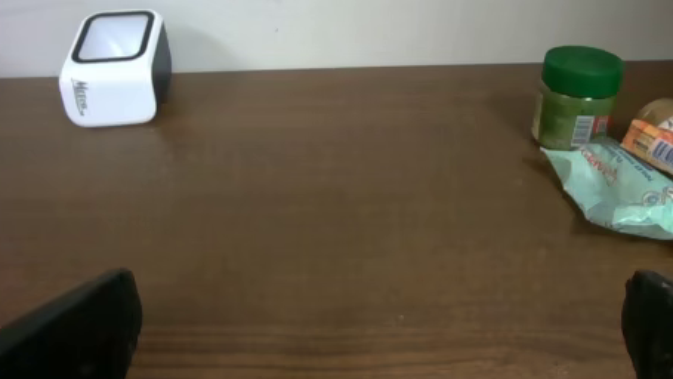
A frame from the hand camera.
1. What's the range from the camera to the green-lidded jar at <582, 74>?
0.399m
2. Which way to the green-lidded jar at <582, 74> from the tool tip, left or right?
right
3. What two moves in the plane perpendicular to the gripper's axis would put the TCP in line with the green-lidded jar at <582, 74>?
right by 0.170m; down by 0.060m
